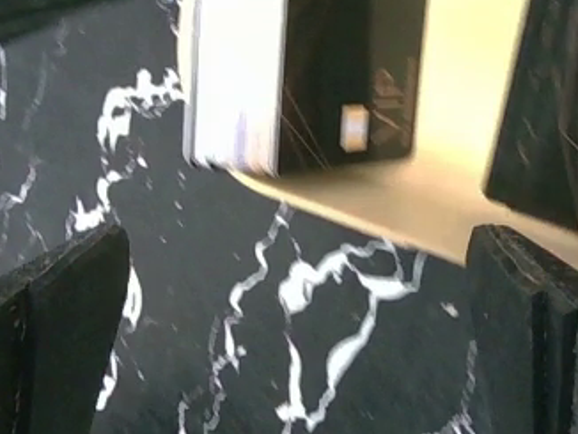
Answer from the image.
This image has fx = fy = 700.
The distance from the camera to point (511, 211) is 19 centimetres.
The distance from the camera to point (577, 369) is 9 centimetres.
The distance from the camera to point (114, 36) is 28 centimetres.
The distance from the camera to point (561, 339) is 9 centimetres.
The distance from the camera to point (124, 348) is 31 centimetres.
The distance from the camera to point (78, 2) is 21 centimetres.
